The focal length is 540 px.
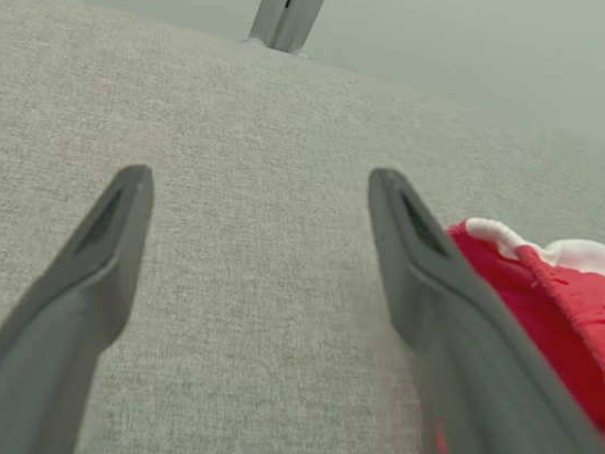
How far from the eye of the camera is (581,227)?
0.345 meters

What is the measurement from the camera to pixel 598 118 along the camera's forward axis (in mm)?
896

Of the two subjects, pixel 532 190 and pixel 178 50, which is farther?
pixel 532 190

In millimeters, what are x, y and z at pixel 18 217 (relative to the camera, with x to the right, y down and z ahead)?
(-105, -3, 191)

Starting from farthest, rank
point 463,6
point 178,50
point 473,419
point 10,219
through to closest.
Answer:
1. point 463,6
2. point 178,50
3. point 10,219
4. point 473,419

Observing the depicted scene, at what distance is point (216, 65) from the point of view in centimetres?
32.9

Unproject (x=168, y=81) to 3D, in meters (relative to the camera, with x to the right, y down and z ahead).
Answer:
(-0.074, -0.082, 0.289)

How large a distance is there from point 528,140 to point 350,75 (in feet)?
0.475

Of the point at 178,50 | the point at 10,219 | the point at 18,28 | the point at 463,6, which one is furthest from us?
the point at 463,6

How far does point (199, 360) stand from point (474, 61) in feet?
2.305

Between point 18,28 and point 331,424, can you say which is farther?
point 18,28

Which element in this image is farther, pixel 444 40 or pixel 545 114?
pixel 545 114

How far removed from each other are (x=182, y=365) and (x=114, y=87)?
156 mm

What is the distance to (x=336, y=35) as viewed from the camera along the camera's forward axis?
2.276 feet

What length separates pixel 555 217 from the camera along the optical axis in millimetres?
342

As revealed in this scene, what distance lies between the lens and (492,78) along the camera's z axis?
2.613 feet

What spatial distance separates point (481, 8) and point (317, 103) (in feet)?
1.579

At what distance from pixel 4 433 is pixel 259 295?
0.505 feet

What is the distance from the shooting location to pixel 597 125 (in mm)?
906

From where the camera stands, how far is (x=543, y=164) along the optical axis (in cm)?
39.9

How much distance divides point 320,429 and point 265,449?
0.021 meters

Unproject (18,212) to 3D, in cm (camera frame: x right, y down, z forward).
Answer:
(-10.5, -0.5, 19.2)

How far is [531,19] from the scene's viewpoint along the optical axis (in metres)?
0.733
